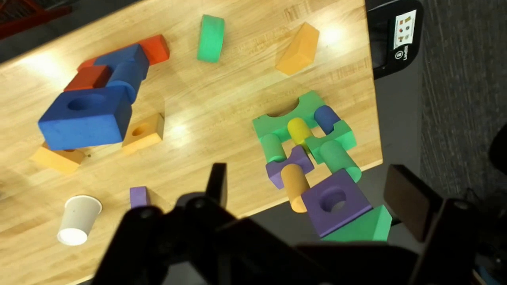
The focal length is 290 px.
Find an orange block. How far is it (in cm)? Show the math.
Position in the image: (298, 57)
Edge pixels: (287, 74), (316, 29)
Size in the image = sqrt((316 - 287)^2 + (74 - 29)^2) = 54 px
Real size: about 10.1 cm
Distance = focal length * real size / size in the image = 290 * 10.1 / 54 = 54.2 cm
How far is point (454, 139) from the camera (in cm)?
226.0
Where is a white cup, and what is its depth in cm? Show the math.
Position in the image: (83, 206)
Edge pixels: (64, 213), (91, 227)
Size in the image = sqrt((91 - 64)^2 + (227 - 213)^2) = 30 px
Real size: about 6.8 cm
Distance = focal length * real size / size in the image = 290 * 6.8 / 30 = 65.7 cm
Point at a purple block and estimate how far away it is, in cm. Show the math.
Position in the image: (337, 189)
Edge pixels: (309, 217), (358, 187)
Size in the image = sqrt((358 - 309)^2 + (217 - 187)^2) = 57 px
Real size: about 7.4 cm
Distance = focal length * real size / size in the image = 290 * 7.4 / 57 = 37.6 cm
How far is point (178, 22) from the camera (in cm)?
50.9
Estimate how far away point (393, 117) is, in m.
2.025
